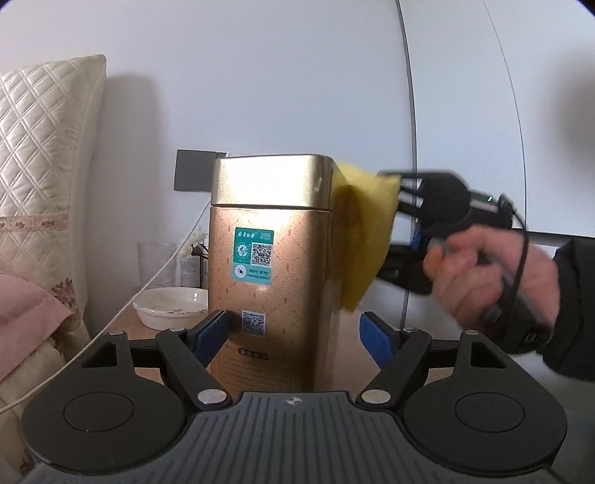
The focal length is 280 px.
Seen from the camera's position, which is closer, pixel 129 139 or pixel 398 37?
pixel 129 139

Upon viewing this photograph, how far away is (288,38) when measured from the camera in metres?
0.56

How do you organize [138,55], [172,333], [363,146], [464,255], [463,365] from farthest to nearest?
[363,146] → [138,55] → [464,255] → [172,333] → [463,365]

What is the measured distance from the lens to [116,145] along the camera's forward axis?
0.46m

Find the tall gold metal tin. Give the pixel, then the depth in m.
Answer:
[270,268], 0.126 m

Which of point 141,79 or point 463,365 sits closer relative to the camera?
point 463,365

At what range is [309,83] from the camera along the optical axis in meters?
0.60

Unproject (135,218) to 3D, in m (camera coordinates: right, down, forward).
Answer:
(-0.333, -0.059, 0.490)

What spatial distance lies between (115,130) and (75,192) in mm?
167

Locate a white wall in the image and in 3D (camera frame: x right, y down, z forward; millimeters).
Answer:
(260, 75), at (-94, -397, 555)

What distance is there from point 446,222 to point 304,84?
54.8cm

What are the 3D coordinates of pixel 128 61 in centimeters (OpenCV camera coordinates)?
(-38.5, -41.3, 43.2)

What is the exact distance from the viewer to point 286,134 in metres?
0.59

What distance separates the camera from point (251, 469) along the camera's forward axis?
38mm

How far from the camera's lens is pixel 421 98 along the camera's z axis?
68.3 cm

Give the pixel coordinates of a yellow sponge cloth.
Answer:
(366, 231)

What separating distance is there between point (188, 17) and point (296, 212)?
68.9 centimetres

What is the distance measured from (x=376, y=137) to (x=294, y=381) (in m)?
0.69

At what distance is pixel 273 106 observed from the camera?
0.57 meters

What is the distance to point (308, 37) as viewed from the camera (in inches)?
22.91
